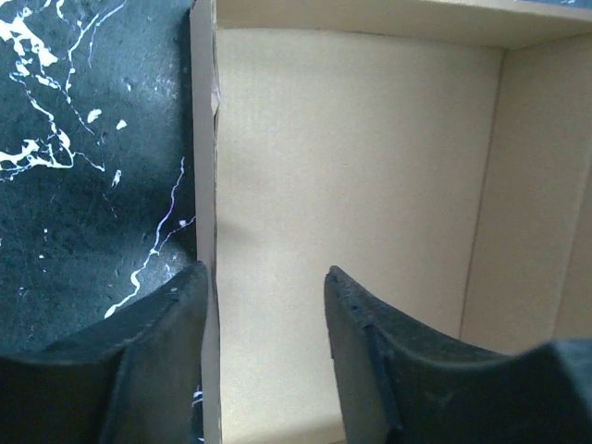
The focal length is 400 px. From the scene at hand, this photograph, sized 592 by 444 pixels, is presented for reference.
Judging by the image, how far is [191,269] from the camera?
0.447 ft

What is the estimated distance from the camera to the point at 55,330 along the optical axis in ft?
0.602

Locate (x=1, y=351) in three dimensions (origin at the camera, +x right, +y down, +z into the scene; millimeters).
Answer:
(-138, 60, 176)

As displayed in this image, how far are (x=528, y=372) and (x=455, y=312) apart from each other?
259 mm

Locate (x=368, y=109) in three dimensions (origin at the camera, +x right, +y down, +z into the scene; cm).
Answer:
(3.8, -6.0, 21.6)

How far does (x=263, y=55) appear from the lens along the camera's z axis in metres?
0.189

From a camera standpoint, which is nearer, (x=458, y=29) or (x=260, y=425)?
(x=458, y=29)

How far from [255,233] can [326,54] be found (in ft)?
0.317

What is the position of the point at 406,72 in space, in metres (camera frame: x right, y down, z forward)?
(0.059, -0.080, 0.219)

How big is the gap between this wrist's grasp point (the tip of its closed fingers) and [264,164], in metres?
0.072

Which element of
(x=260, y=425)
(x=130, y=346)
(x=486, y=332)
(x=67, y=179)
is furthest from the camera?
(x=486, y=332)

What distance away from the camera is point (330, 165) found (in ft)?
0.706

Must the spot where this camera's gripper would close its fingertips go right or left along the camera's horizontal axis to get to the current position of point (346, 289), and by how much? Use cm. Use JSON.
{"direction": "right", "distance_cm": 2.7}

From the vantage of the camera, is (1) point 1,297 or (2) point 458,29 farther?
(2) point 458,29

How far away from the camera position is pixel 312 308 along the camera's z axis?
0.234 metres

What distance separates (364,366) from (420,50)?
7.42 inches

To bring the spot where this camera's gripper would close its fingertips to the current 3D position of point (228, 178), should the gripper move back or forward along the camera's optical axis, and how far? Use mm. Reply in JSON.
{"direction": "forward", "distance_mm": 48}

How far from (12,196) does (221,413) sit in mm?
160

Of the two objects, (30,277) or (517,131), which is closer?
(30,277)

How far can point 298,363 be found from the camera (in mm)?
240

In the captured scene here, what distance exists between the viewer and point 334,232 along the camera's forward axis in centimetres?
22.6

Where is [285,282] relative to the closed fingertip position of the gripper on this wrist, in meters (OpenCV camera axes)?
(0.006, 0.015, 0.074)

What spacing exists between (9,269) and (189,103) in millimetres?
110

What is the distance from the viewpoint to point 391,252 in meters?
0.245

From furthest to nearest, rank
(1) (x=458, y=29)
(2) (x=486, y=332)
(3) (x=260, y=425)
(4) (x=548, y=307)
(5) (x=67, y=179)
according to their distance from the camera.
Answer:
1. (2) (x=486, y=332)
2. (3) (x=260, y=425)
3. (4) (x=548, y=307)
4. (1) (x=458, y=29)
5. (5) (x=67, y=179)

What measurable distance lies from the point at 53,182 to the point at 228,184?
7.8cm

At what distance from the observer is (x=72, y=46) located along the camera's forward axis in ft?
0.521
